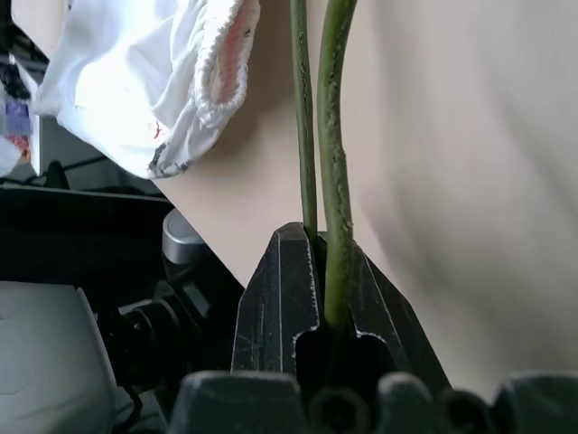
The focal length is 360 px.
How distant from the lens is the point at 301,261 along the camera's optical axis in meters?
0.070

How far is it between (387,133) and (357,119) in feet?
0.041

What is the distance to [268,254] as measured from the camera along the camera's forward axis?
7.4 cm

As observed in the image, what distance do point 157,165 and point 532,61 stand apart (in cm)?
14.0

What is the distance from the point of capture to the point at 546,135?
86 millimetres

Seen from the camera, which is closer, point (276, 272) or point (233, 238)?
point (276, 272)

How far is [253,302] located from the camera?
0.065 meters

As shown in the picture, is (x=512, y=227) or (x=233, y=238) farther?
(x=233, y=238)

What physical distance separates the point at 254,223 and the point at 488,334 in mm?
100

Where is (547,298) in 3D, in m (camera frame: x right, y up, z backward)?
(0.065, -0.021, -0.089)

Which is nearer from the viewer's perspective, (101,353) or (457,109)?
(457,109)

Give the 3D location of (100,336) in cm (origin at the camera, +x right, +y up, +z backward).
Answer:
(-14.6, -9.5, -28.1)

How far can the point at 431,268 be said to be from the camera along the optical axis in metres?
0.109

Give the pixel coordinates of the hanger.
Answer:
[329, 162]

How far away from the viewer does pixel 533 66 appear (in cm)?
8.6

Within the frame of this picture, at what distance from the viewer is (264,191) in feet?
0.509

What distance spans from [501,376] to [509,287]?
2.5cm

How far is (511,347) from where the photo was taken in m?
0.095
